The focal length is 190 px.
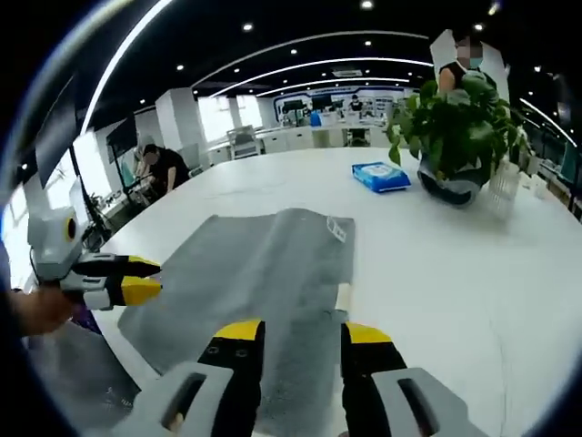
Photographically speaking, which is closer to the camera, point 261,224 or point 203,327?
point 203,327

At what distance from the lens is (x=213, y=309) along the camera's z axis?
21.9cm

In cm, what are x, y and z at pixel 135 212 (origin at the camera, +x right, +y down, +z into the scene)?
(-177.5, -23.0, 152.5)

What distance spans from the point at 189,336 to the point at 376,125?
2987 millimetres

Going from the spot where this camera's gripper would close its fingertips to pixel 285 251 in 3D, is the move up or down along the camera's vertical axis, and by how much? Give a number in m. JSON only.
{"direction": "up", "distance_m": 0.028}

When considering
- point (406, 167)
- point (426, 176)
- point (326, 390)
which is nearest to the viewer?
point (326, 390)

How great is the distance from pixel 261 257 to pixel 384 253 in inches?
7.29

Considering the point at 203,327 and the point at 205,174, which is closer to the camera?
the point at 203,327

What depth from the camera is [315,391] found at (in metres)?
0.13

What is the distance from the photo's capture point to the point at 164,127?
2.95m

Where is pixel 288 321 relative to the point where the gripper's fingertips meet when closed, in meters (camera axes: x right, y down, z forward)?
(-0.023, 0.044, 0.073)

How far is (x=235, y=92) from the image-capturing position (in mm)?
4942

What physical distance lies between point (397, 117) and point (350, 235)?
1.263 ft

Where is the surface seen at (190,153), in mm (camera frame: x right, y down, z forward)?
(-1384, -1023, 2014)

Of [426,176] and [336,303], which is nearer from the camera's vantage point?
[336,303]

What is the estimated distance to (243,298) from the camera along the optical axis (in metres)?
0.23

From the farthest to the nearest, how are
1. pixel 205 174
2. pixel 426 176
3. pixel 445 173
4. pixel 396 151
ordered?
pixel 205 174 > pixel 396 151 > pixel 426 176 > pixel 445 173

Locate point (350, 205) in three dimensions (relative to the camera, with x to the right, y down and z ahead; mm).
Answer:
(113, -62, 408)

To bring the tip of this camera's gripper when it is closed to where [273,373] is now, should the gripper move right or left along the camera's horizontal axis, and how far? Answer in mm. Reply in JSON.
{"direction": "left", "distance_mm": 36}

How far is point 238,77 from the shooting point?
12.740 feet

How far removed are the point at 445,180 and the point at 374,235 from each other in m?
0.23

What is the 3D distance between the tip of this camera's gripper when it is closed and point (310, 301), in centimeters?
9.7

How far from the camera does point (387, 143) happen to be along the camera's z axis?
2.19 m

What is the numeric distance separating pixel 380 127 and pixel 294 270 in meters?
2.65

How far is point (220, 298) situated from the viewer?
0.764ft

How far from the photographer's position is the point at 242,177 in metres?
0.77

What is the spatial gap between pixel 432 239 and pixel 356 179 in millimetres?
321
